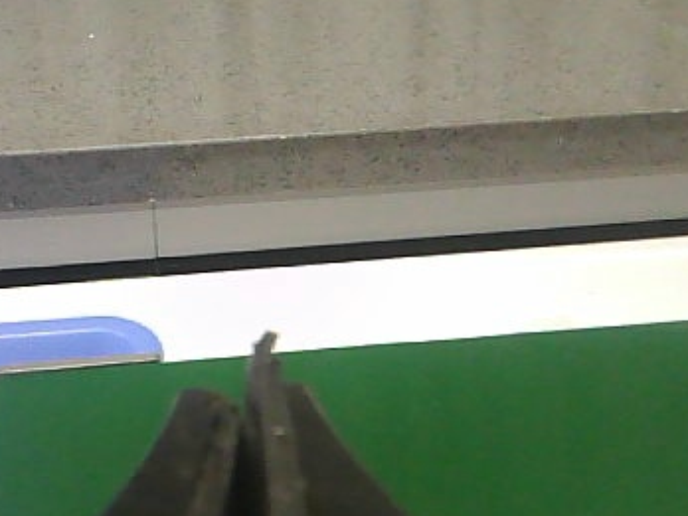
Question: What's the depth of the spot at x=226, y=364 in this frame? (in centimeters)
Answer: Roughly 43.7 centimeters from the viewpoint.

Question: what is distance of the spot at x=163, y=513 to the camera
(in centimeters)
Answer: Its depth is about 8.7 centimeters.

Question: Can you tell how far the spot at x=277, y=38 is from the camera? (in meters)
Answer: Roughly 0.712 meters.

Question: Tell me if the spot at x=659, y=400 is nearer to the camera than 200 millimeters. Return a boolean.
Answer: false

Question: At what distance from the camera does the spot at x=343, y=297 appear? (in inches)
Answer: It's about 23.6 inches away.

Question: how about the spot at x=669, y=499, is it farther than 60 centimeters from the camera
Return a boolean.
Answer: false

